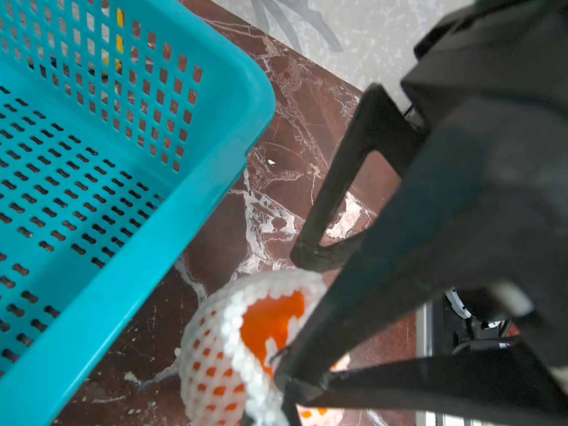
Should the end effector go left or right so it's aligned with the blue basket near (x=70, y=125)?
Left
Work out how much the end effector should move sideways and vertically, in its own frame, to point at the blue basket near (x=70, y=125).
Left: 6.1 in; up: 2.8 in
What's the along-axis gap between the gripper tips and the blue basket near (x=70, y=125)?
6.7 in
